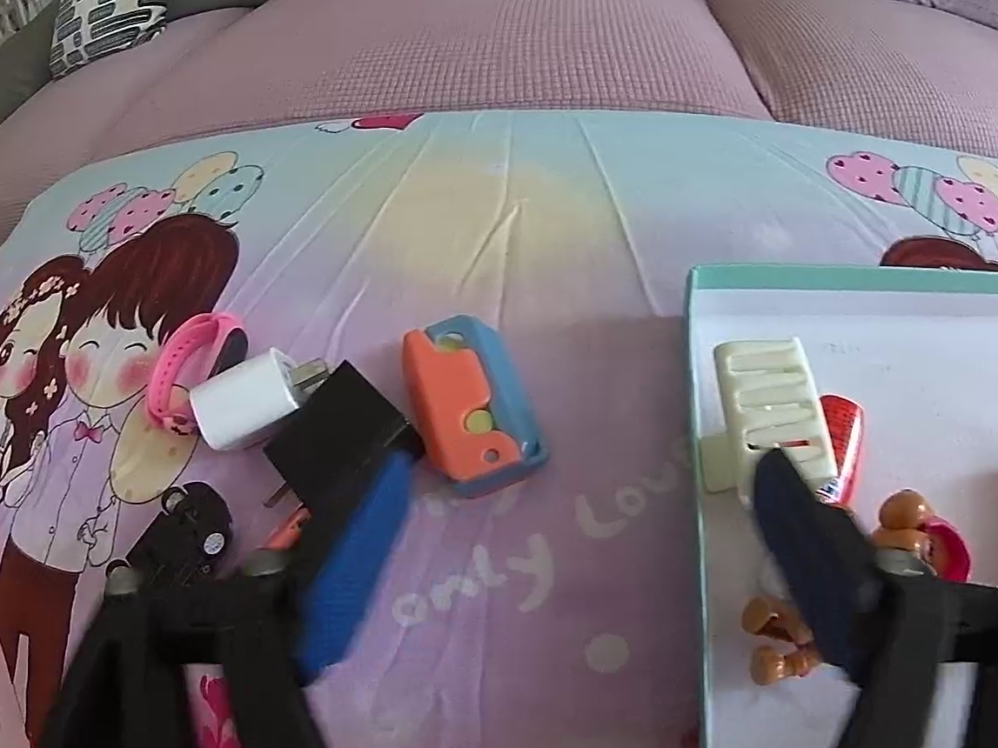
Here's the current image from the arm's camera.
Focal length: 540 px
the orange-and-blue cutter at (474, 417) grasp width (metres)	0.041
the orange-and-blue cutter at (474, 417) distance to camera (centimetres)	18.8
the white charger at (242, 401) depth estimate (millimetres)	171
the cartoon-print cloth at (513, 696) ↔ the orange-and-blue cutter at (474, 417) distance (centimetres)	10.0
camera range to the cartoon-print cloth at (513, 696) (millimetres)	142
